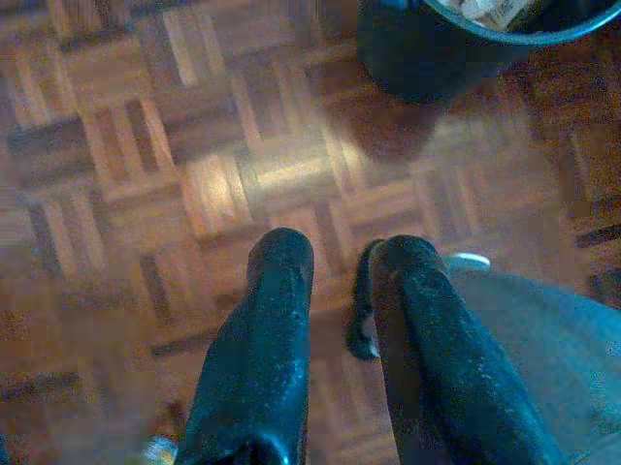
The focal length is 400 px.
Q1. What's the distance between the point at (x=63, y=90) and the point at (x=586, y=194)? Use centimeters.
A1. 88.5

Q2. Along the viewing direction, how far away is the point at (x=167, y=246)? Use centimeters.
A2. 62.6

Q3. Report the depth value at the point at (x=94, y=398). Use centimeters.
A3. 62.5

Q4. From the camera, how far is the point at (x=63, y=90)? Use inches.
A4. 24.3

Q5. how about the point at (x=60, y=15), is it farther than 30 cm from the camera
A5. Yep.

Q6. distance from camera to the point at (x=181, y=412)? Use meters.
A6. 0.631

